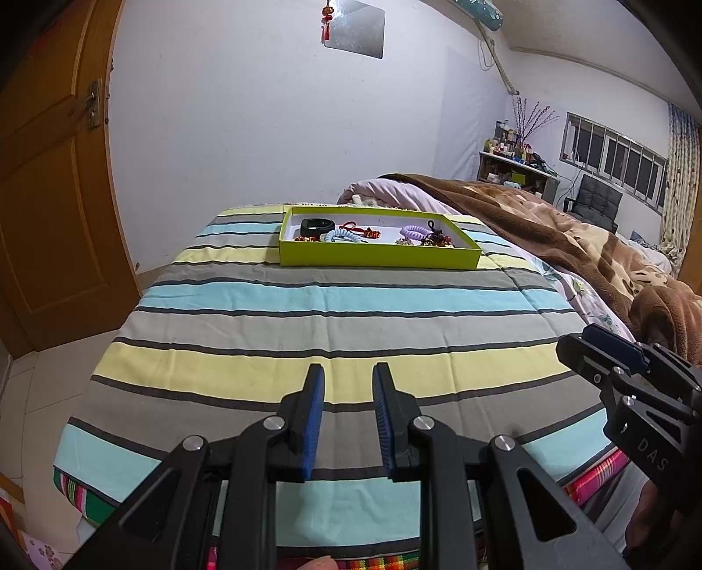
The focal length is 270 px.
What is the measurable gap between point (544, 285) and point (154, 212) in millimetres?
1439

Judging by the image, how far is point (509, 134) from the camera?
191.0cm

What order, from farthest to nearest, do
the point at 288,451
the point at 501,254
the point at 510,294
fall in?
the point at 501,254 → the point at 510,294 → the point at 288,451

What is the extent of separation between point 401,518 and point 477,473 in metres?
0.086

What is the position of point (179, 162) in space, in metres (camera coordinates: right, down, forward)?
(-0.764, -0.637, 0.938)

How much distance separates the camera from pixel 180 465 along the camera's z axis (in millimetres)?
54

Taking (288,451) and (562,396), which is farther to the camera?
(562,396)

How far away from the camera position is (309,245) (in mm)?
315

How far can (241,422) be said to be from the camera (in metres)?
0.159

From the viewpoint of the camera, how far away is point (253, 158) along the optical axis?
3.707 feet

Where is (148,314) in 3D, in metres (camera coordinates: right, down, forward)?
(-0.214, 0.013, 0.233)

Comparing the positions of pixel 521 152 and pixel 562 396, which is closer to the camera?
pixel 562 396

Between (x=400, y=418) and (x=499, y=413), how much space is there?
0.474ft

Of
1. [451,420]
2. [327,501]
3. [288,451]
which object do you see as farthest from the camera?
[451,420]

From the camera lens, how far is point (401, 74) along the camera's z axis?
1.214m

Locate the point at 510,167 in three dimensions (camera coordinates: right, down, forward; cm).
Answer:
(153.5, -125.8, 196.3)

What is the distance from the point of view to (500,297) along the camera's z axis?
30.9 centimetres

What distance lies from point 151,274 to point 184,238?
257 mm

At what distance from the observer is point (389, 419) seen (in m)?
0.081

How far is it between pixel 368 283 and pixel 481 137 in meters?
2.472

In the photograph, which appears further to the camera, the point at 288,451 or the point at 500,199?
the point at 500,199

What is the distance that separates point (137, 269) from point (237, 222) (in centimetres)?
106.3

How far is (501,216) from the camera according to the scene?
699 mm
